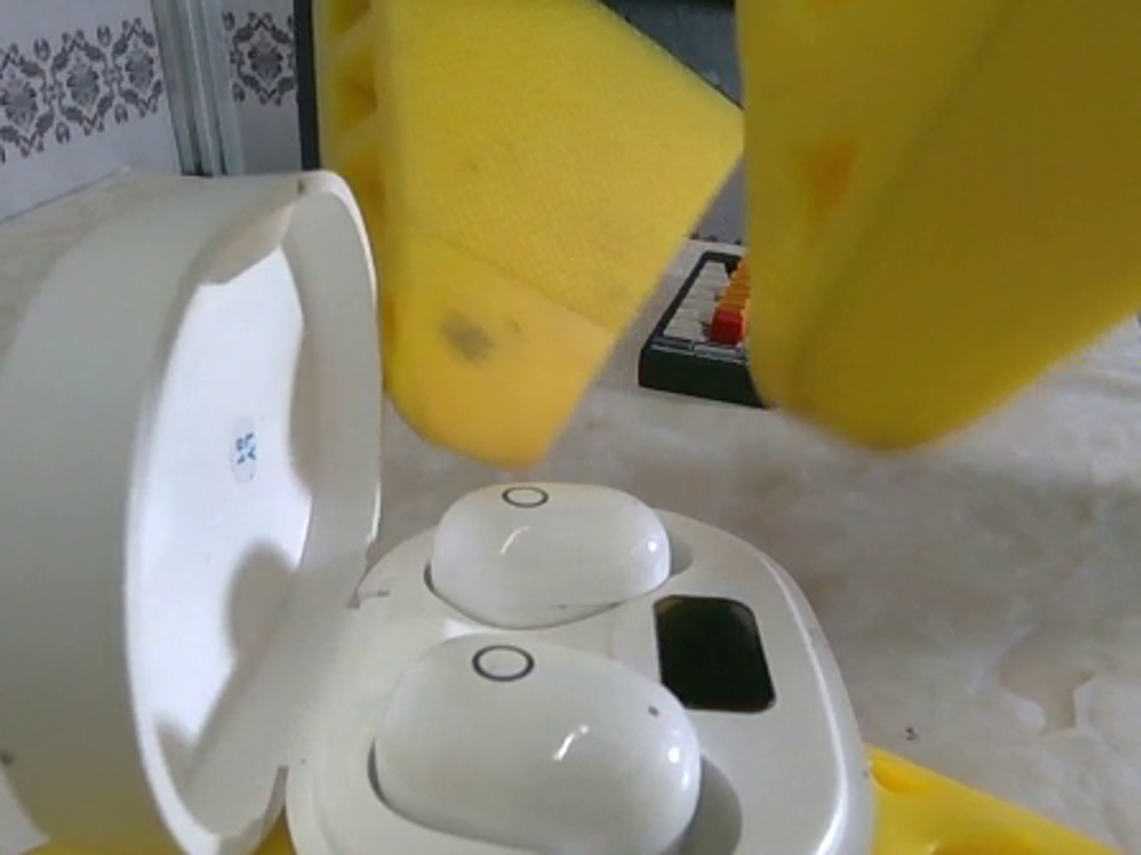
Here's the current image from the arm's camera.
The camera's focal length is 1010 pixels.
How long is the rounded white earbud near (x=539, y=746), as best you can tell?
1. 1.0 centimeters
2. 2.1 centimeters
2
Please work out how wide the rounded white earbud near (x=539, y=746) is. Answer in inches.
0.5 inches
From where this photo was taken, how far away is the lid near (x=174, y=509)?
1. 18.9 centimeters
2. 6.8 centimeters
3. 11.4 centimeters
2
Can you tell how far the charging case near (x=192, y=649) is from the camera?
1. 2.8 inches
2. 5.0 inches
1
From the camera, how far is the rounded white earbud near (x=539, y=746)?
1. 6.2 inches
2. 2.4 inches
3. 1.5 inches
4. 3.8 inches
2
